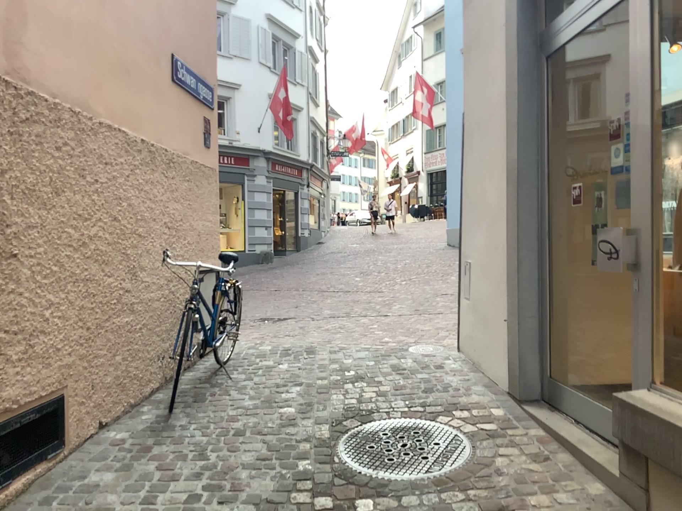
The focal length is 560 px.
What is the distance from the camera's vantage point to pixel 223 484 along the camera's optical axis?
2.63 meters

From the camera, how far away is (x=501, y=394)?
12.1 feet

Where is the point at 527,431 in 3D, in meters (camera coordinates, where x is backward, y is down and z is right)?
(-3.07, 0.96, 1.05)

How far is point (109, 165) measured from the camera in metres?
3.39

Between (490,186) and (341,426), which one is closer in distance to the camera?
(341,426)

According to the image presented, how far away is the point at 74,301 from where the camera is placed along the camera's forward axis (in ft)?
9.90

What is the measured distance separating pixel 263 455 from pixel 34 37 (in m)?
2.36

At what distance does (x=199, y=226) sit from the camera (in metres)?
4.93

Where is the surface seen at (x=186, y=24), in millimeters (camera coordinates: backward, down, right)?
(-4609, -1894, -1215)

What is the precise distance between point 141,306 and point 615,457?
2.91 meters

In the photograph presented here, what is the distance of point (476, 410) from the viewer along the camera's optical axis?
3.44 m

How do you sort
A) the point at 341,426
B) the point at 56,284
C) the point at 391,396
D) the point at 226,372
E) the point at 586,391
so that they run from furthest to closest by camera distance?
the point at 226,372, the point at 391,396, the point at 341,426, the point at 586,391, the point at 56,284

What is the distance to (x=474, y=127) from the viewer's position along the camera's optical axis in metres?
4.36

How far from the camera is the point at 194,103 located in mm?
4828

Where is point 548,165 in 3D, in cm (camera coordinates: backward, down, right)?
(-353, -57, 134)

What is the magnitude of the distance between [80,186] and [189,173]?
5.40ft

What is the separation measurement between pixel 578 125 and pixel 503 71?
0.58 meters

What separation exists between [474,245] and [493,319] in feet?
2.25

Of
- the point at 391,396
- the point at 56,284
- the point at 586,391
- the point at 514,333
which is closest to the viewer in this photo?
the point at 56,284

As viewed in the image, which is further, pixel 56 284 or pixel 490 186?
pixel 490 186

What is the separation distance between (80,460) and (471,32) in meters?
3.97

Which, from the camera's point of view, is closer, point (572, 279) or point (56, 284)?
point (56, 284)

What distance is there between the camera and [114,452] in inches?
117
